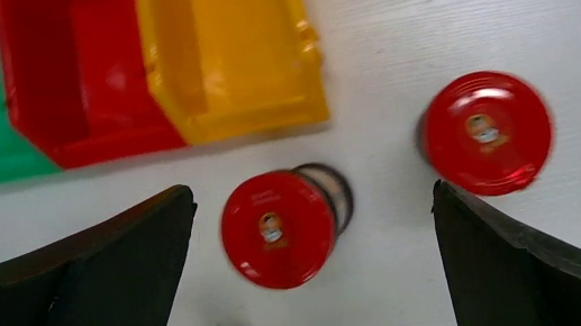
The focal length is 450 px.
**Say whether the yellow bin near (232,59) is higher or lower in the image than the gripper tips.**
Higher.

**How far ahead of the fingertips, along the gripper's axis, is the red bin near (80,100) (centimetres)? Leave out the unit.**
20.2

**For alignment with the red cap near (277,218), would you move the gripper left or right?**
left

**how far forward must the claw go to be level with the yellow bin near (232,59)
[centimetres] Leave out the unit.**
21.9

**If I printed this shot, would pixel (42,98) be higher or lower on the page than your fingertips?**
Higher.

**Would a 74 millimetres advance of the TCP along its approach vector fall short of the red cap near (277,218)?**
No.

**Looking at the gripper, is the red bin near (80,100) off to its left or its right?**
left

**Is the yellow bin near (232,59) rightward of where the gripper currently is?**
No.

